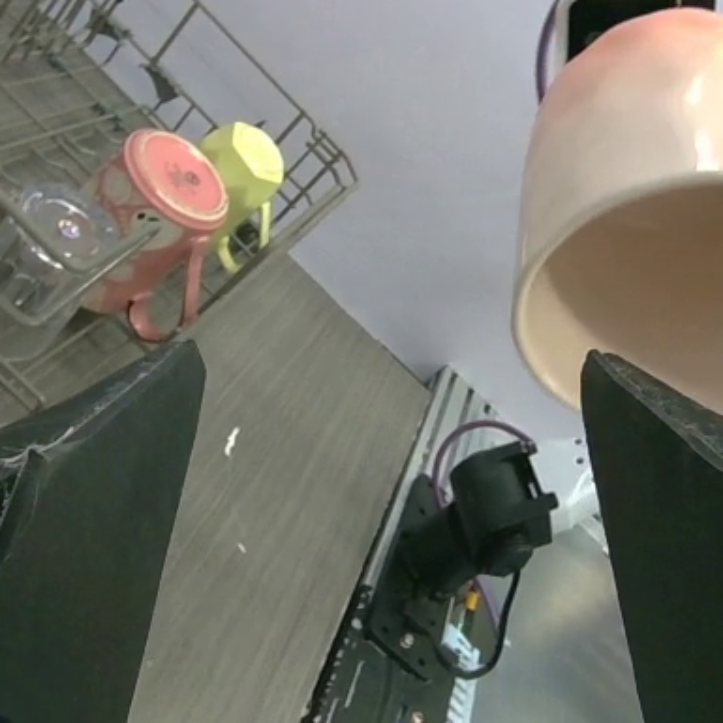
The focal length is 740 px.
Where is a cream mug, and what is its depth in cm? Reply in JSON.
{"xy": [710, 239], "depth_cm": 21.8}
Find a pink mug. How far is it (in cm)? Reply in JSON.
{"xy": [160, 183], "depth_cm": 48.4}
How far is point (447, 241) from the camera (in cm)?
86.4
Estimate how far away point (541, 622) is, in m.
0.726
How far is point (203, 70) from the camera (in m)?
0.839
